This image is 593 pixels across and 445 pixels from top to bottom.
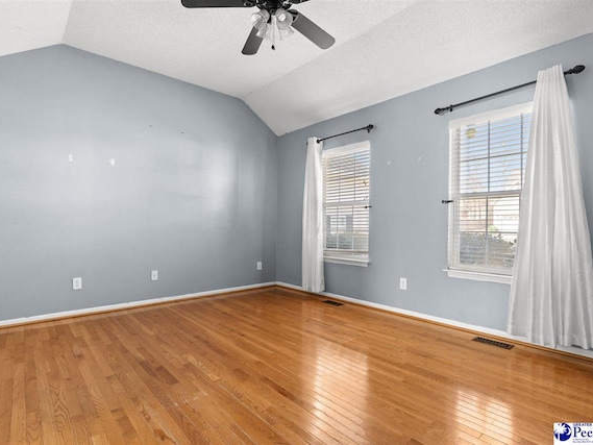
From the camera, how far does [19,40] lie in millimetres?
3004

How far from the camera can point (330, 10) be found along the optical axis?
293 cm

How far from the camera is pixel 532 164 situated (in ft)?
8.98

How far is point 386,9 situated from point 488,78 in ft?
3.90

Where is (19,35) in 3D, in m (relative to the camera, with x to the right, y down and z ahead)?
(-2.61, -1.76, 2.93)

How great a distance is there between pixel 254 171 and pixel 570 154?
394 centimetres

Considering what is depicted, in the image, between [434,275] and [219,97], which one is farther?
[219,97]

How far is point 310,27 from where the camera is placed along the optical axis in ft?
7.62

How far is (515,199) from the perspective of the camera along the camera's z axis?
9.89 ft

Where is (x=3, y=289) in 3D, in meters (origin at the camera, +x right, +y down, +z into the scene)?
(-2.98, 0.68, 3.16)

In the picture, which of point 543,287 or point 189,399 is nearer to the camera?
point 189,399

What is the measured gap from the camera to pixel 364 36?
331 centimetres

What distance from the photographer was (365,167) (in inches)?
169

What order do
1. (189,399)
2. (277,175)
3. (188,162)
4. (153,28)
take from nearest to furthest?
(189,399), (153,28), (188,162), (277,175)

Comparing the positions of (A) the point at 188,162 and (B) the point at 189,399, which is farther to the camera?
(A) the point at 188,162

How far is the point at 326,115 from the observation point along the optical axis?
4683 millimetres

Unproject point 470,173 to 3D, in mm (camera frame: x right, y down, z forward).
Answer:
(1750, -493, 3300)

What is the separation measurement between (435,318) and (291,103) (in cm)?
341

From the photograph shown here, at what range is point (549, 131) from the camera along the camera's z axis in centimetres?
266

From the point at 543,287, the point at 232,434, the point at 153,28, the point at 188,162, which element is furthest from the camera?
the point at 188,162

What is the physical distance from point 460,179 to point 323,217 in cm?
197

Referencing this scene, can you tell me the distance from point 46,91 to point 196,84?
6.00ft

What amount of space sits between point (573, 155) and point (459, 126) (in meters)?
1.04
